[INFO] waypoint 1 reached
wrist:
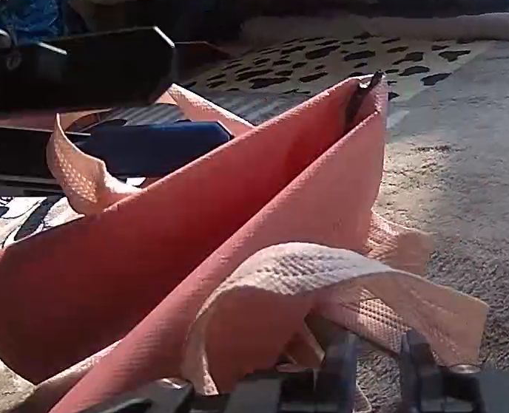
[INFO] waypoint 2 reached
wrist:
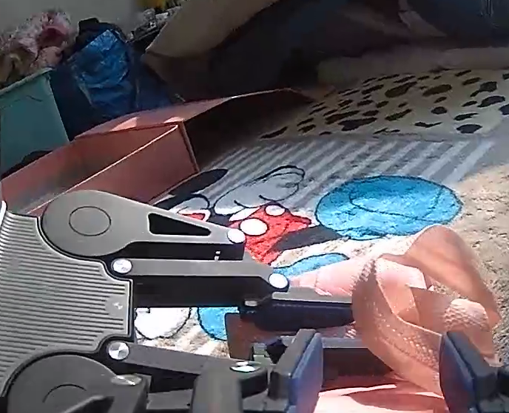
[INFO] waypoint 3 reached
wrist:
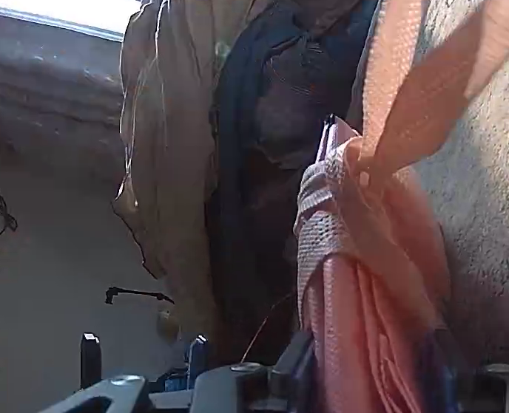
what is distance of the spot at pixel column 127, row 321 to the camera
93.5 inches
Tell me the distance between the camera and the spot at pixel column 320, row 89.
27.0 inches
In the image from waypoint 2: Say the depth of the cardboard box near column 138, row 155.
22.6 inches
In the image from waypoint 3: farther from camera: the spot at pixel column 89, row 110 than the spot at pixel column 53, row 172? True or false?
false
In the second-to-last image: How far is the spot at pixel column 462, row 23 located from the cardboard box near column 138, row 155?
17.5 inches
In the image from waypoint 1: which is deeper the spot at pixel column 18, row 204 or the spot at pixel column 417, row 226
the spot at pixel column 18, row 204
